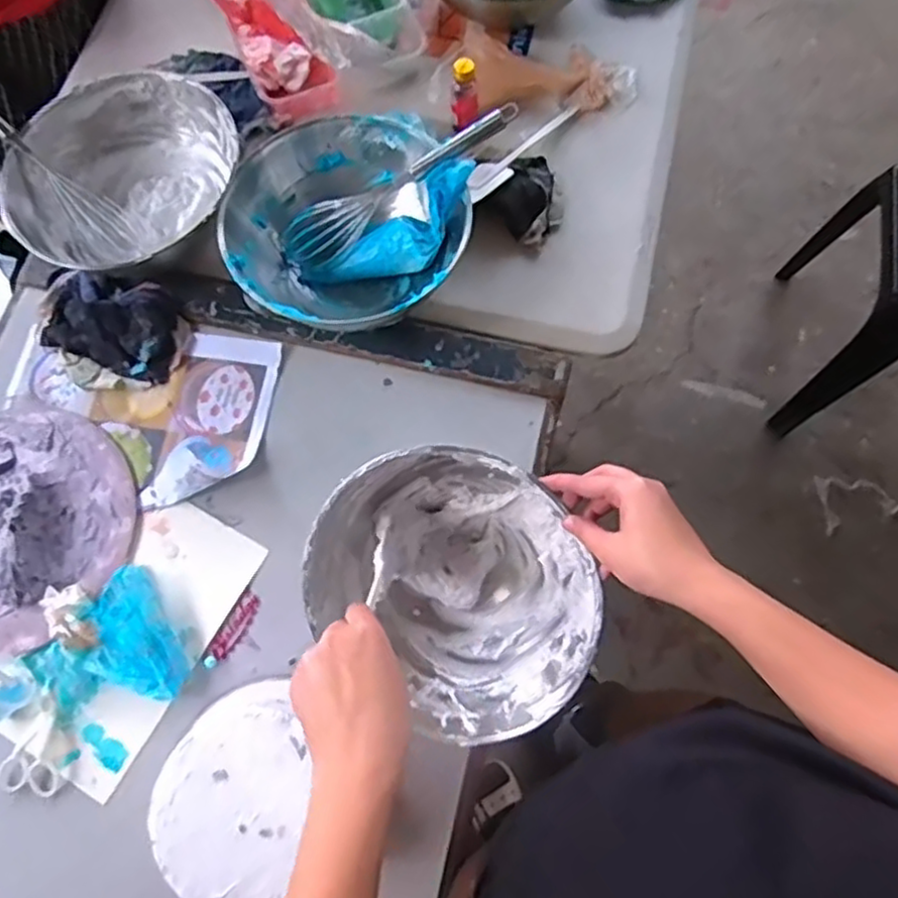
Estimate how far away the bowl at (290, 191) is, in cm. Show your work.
Opposite edges: (215, 223), (473, 223)
Real size ≈ 25.9 cm
Size in pixels = 473 - 215 = 258 px
Focal length ≈ 710 px
Depth = focal length * real size / size in pixels = 710 * 25.9 / 258 = 71.3 cm
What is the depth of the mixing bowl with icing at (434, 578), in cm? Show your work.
Opposite edges: (301, 588), (603, 590)
Real size ≈ 25.7 cm
Size in pixels = sqrt((603 - 301)^2 + (590 - 588)^2) = 302 px
Depth = focal length * real size / size in pixels = 710 * 25.7 / 302 = 60.4 cm
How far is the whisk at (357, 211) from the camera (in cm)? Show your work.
Opposite edges: (288, 261), (512, 102)
Real size ≈ 27.4 cm
Size in pixels = sqrt((512 - 288)^2 + (261 - 102)^2) = 275 px
Depth = focal length * real size / size in pixels = 710 * 27.4 / 275 = 70.7 cm
